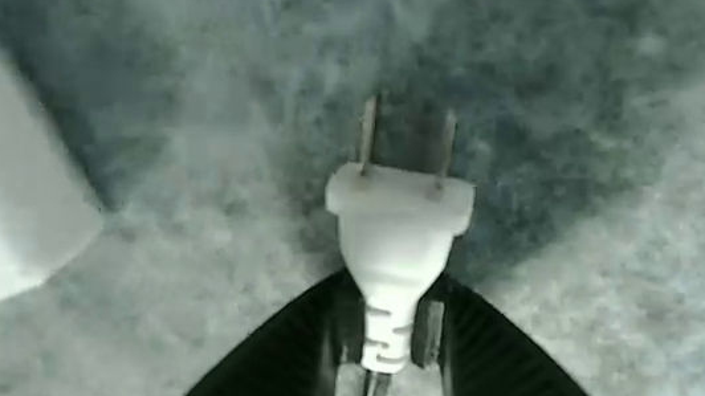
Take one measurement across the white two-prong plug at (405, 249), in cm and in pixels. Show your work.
Physical size ≈ 2.0 cm
Edge pixels: (338, 218), (444, 267)
Size in the image = √((444 - 338)² + (267 - 218)²) = 117 px
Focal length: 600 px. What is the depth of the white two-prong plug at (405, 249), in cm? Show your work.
Distance = focal length · physical size / size in the image = 600 · 2.0 / 117 = 10.3 cm
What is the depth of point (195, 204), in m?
0.112
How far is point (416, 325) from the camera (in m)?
0.110
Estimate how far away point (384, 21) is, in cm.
10.0
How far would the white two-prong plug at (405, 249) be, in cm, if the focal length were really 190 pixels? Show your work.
Distance = focal length · physical size / size in the image = 190 · 2.0 / 117 = 3.2 cm
